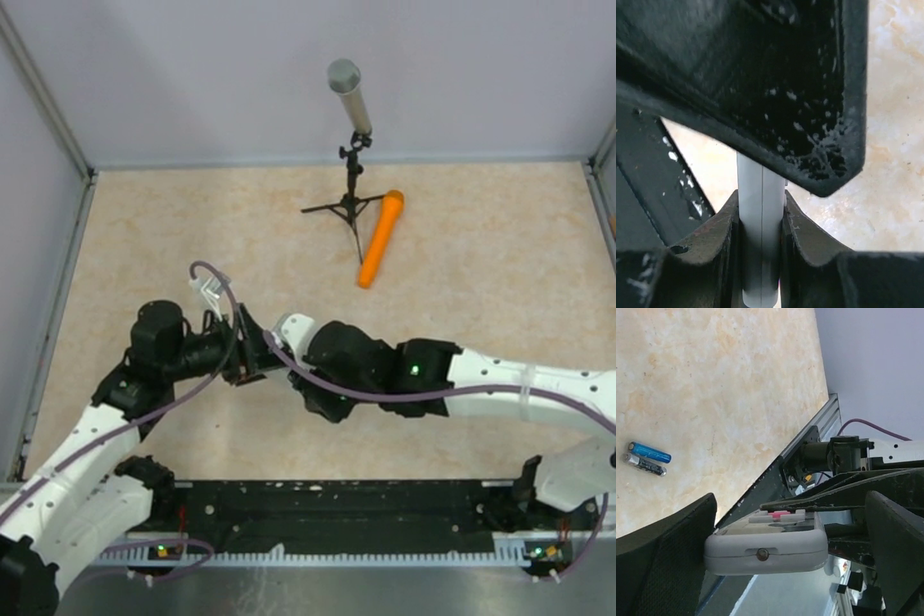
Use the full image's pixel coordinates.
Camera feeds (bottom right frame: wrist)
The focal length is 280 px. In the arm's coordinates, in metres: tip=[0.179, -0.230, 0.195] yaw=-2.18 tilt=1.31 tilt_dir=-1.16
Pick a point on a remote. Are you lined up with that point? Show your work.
Remote: pixel (766, 542)
Spot straight below the gripper: (792, 498)
Error right in the image: about -0.034 m
Error up in the image: about -0.018 m
Image right, in the arm's axes = (cos(yaw), sin(yaw)) = (cos(-2.18), sin(-2.18)) = (-0.572, -0.820)
Image up, in the arm's axes = (-sin(yaw), cos(yaw)) = (0.820, -0.572)
Move = error right * image right + error up * image up = -0.034 * (-0.572, -0.820) + (-0.018) * (0.820, -0.572) = (0.005, 0.038) m
Goal = tip + move = (0.179, -0.230) + (0.005, 0.038) = (0.184, -0.192) m
Distance to move = sqrt(0.005^2 + 0.038^2) = 0.038 m
Lined up (within 0.02 m)? 0.038 >= 0.02, so no
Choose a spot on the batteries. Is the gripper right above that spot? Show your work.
Batteries: pixel (647, 458)
Spot straight below the gripper: (792, 498)
Error right in the image: about 0.039 m (as if seen from straight overhead; perspective puts the point's pixel left of the landing spot)
Error up in the image: about 0.035 m
Image right, in the arm's axes = (cos(yaw), sin(yaw)) = (cos(-2.18), sin(-2.18)) = (-0.572, -0.820)
Image up, in the arm's axes = (-sin(yaw), cos(yaw)) = (0.820, -0.572)
Move = error right * image right + error up * image up = 0.039 * (-0.572, -0.820) + 0.035 * (0.820, -0.572) = (0.006, -0.052) m
Goal = tip + move = (0.179, -0.230) + (0.006, -0.052) = (0.185, -0.282) m
Distance to move = sqrt(0.006^2 + (-0.052)^2) = 0.052 m
Lined up (within 0.02 m)? 0.052 >= 0.02, so no
